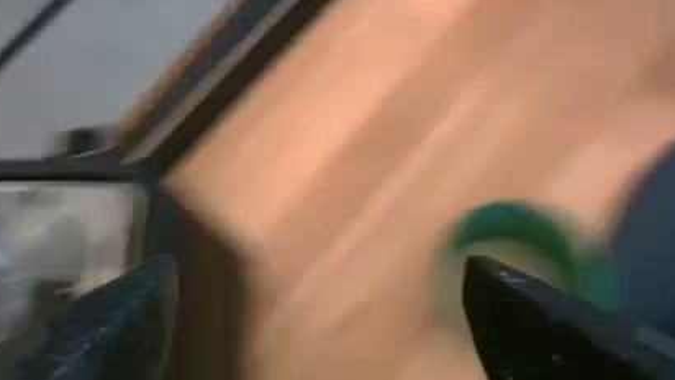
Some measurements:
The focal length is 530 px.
Which way must you shift to be aligned with the small green cup @ [511, 236]: left or right? Right
What advance is still needed to bring the fingertips level with the small green cup @ [511, 236]? 0.187 m
